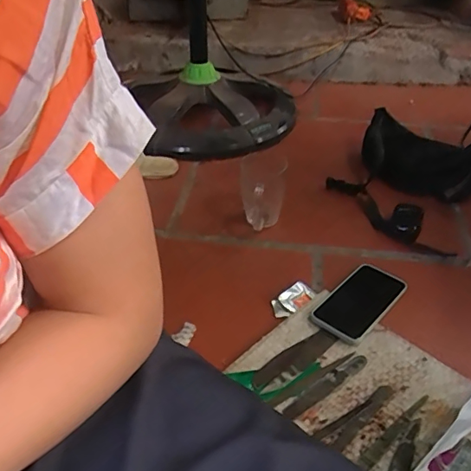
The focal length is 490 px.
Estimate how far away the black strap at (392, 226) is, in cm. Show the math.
Edge pixels: (325, 183), (456, 253)
Actual size ~ 27.0 cm
Size in the image = sqrt((456 - 325)**2 + (253 - 183)**2) = 149 px
Distance from the camera = focal length * actual size / size in the image = 490 * 27.0 / 149 = 88.8 cm
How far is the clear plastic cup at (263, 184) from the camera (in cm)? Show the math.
Edge pixels: (261, 151), (261, 230)
Actual size ~ 13.8 cm
Size in the image = 230 - 151 = 79 px
Distance from the camera = focal length * actual size / size in the image = 490 * 13.8 / 79 = 85.6 cm
